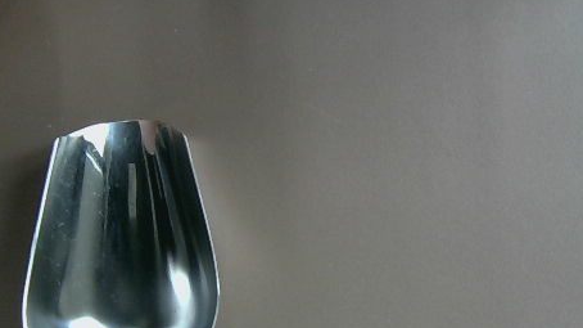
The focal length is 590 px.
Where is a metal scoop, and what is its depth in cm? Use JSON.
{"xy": [121, 277], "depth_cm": 31.9}
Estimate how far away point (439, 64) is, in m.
0.359
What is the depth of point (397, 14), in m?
0.357
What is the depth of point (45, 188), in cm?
31.5
